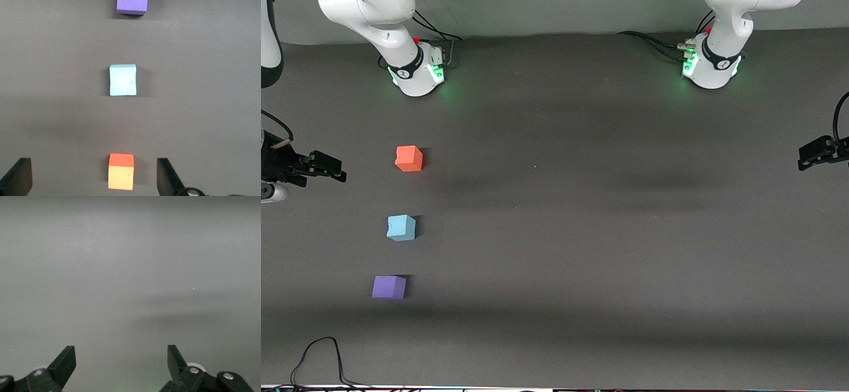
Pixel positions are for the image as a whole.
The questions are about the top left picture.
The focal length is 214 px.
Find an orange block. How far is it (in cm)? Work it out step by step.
Position in the image: (122, 172)
Edges: (119, 189), (122, 153)
Size in the image = sqrt((122 - 119)**2 + (189 - 153)**2) = 36 px
Physical size ~ 8.7 cm
Distance from the camera = focal length * physical size / size in the image = 214 * 8.7 / 36 = 51.7 cm
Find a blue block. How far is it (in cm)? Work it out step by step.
Position in the image: (123, 79)
Edges: (122, 64), (122, 95)
Size in the image = 95 - 64 = 31 px
Physical size ~ 6.8 cm
Distance from the camera = focal length * physical size / size in the image = 214 * 6.8 / 31 = 46.9 cm
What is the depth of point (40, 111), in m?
0.56
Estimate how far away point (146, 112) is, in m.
0.53
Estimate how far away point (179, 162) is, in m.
0.55
